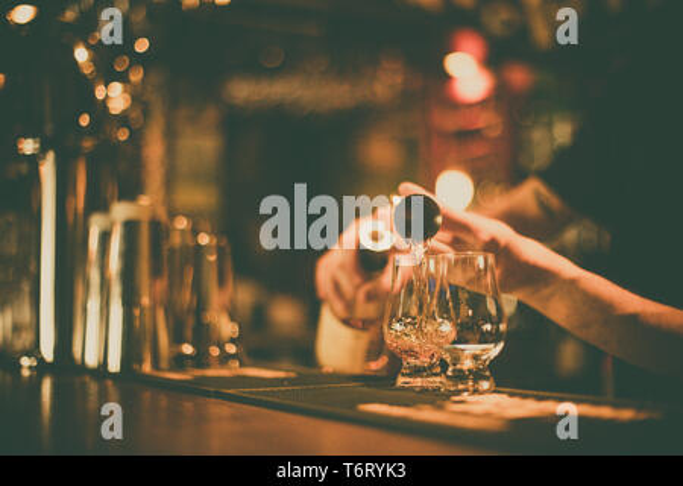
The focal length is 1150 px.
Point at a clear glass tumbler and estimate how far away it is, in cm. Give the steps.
Location: (469, 318)
Endpoints: (463, 252), (475, 394)
Size in the image = √((475 − 463)² + (394 − 252)²) = 143 px
Physical size ≈ 11.4 cm
Depth = focal length × physical size / size in the image = 1150 × 11.4 / 143 = 91.7 cm
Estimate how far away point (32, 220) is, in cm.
126.0
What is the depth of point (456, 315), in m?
0.918
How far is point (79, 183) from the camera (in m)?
1.279
